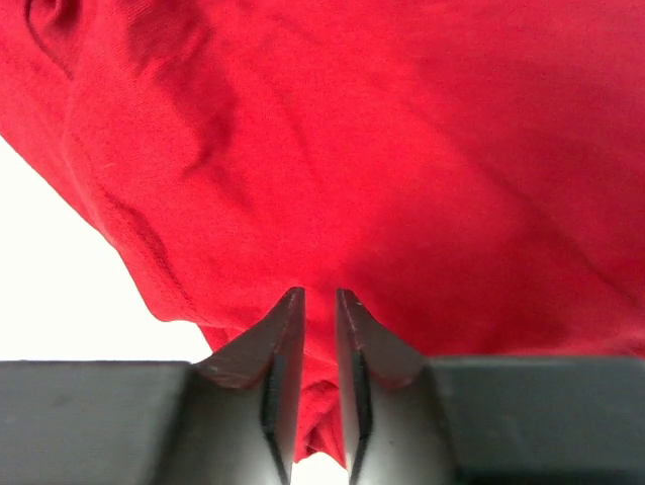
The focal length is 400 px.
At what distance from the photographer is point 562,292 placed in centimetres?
14.3

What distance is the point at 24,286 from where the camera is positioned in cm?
28.1

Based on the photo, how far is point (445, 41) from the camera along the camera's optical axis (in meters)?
0.121

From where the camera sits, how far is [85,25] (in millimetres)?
150

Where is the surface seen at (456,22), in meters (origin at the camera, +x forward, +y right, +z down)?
(0.118, 0.040, -0.066)

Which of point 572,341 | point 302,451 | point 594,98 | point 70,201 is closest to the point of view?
point 594,98

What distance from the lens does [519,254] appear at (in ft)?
0.482

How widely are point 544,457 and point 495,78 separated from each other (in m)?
0.120

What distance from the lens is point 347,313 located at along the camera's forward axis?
0.113m

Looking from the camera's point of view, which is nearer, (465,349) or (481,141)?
(481,141)

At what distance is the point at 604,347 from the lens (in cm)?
14.1

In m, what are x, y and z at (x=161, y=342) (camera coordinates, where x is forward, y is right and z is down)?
(0.261, -0.106, 0.066)

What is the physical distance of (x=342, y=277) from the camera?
172 millimetres

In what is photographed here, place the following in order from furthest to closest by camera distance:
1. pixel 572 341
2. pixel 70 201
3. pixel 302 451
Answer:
pixel 302 451
pixel 70 201
pixel 572 341

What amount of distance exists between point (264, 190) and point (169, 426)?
0.132m

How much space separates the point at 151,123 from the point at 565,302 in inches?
6.41

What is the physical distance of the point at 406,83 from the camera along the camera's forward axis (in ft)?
0.430

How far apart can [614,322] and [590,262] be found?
23mm

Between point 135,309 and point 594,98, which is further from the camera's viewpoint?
point 135,309

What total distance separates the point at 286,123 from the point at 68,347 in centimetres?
27.2

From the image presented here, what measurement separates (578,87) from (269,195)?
11.0 centimetres

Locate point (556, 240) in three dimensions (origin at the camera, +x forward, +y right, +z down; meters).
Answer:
(0.139, 0.082, -0.001)
